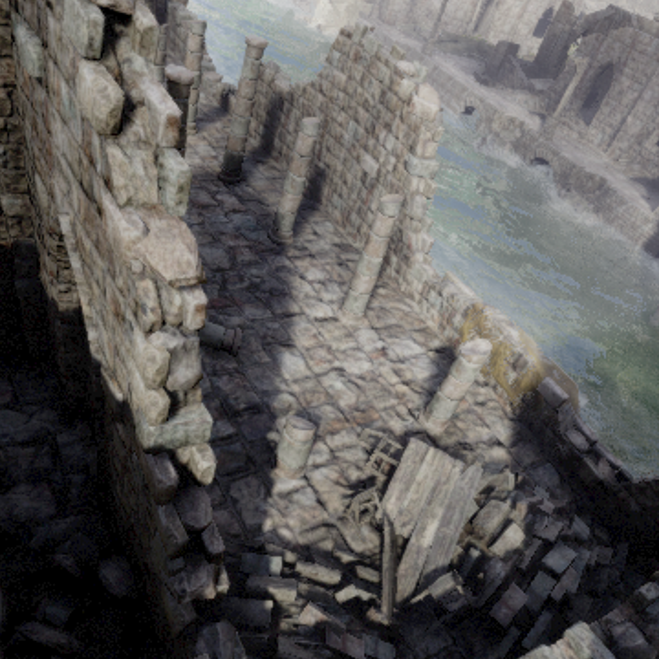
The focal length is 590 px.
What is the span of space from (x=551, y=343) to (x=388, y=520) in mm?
16959

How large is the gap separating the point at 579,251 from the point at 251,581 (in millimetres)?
29988

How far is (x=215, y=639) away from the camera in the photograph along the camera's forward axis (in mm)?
5991

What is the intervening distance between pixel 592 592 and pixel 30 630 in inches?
350

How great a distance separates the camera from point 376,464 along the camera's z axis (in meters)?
11.5

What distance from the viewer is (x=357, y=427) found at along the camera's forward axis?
12.1m

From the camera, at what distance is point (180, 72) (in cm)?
1309

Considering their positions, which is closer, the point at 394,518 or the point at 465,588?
the point at 465,588

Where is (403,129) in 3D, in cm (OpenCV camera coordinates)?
(189, -506, 1639)

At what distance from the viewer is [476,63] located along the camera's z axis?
54.8 meters

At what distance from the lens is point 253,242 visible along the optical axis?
16713 mm

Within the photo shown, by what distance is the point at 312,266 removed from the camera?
16.7 meters

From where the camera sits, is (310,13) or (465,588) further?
(310,13)

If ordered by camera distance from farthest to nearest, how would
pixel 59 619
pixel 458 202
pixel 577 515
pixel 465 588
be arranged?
pixel 458 202 > pixel 577 515 > pixel 465 588 > pixel 59 619

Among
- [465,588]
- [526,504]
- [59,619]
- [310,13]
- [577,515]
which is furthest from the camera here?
[310,13]

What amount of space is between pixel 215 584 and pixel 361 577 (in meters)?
3.49

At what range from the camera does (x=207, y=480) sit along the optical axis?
643 centimetres

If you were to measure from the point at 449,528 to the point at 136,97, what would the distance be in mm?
7924

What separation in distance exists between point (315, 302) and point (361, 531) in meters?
6.88

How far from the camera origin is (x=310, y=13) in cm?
6187

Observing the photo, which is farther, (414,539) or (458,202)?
(458,202)

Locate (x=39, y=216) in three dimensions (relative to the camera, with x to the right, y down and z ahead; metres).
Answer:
(-4.18, -1.55, 8.65)

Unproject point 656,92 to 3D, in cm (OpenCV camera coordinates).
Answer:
(2040, -1441, 4024)
